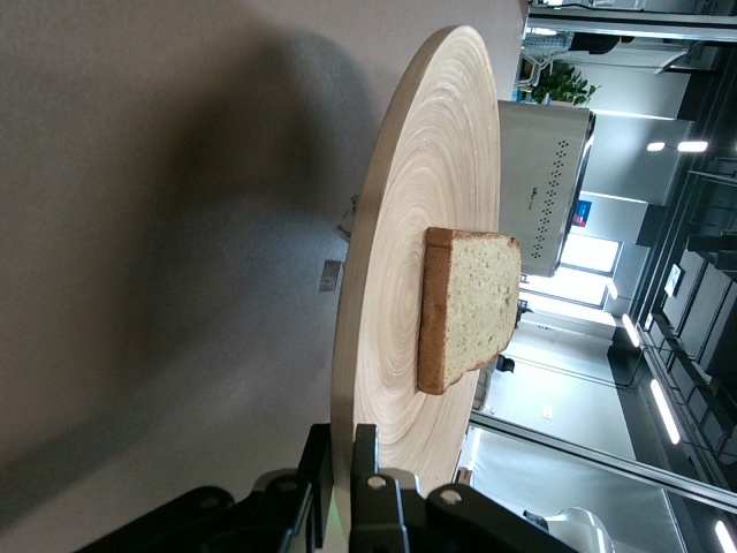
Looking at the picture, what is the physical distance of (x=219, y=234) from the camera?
19.7 cm

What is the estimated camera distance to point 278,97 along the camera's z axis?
0.216 m

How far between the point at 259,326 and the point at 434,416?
5.35 inches

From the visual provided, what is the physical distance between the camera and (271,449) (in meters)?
0.296

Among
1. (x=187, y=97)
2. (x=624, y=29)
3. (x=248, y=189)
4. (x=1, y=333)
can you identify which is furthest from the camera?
(x=624, y=29)

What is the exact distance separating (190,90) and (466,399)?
0.293m

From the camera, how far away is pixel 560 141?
558 mm

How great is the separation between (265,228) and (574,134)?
18.41 inches

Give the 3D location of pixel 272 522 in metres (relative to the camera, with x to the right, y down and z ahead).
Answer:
(-0.023, 0.054, 0.100)

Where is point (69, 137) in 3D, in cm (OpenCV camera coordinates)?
(-8.7, -4.1, 12.7)

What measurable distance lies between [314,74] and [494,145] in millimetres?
136

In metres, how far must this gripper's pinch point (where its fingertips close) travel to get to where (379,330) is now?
0.063

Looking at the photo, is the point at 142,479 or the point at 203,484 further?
the point at 203,484

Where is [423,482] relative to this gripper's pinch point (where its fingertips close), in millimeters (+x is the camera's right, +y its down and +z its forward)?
(44, 69, 126)

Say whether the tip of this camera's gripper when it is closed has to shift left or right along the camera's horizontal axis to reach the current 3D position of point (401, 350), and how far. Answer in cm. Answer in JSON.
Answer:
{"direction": "right", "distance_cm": 2.6}

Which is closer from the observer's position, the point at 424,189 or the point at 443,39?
the point at 443,39

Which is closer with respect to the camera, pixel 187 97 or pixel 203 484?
pixel 187 97

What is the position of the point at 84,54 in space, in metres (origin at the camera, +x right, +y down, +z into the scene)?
(-0.081, -0.064, 0.125)

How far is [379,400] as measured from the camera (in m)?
0.219

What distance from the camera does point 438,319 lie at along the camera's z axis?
26.1 centimetres

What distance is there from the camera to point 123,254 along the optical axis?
5.99 inches

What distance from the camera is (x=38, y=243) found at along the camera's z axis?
12.7 cm

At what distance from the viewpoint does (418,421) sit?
27.7cm

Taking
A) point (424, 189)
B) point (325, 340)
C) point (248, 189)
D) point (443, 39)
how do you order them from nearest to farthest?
1. point (443, 39)
2. point (248, 189)
3. point (424, 189)
4. point (325, 340)

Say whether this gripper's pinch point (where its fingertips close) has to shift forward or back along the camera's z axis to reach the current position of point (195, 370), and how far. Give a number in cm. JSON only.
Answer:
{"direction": "forward", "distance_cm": 3.8}

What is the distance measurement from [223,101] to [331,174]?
4.46 inches

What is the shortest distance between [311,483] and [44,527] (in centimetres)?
9.7
